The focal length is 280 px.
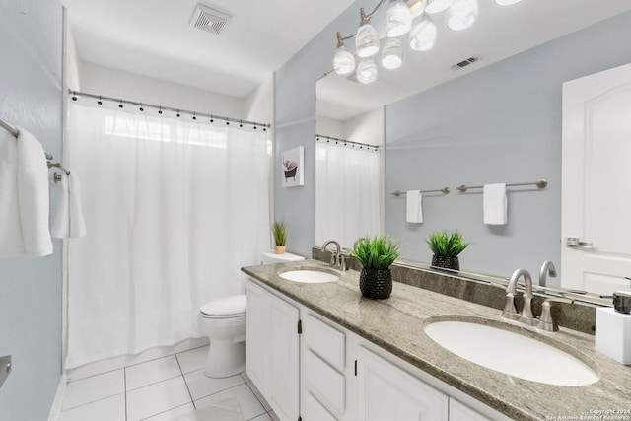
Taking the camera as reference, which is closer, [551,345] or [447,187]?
[551,345]

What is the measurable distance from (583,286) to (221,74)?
2948mm

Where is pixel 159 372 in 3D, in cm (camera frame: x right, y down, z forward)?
(-115, 118, 207)

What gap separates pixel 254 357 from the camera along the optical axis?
1.72 meters

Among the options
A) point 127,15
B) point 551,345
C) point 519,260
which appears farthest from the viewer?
point 127,15

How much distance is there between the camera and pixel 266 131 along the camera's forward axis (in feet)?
9.08

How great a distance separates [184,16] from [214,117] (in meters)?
0.74

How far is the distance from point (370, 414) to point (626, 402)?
61 centimetres

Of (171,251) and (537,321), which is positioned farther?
(171,251)

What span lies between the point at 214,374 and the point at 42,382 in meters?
0.95

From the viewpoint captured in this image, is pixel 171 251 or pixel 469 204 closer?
pixel 469 204

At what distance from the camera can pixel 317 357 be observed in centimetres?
117

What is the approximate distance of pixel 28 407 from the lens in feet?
3.67

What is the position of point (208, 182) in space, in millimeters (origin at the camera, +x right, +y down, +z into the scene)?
(-931, -240, 2461)

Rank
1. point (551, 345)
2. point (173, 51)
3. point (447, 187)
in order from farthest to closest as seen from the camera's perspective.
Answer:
point (173, 51) > point (447, 187) > point (551, 345)

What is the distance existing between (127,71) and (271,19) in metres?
1.56

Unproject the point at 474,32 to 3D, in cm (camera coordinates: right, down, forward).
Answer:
(67, -75, 119)

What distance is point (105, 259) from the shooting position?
6.77 ft

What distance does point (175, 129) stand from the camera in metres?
2.33

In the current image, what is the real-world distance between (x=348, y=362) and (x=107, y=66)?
3081 millimetres

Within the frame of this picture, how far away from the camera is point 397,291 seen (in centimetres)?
131

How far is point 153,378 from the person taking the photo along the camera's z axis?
1999 millimetres

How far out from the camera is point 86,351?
2.01 meters
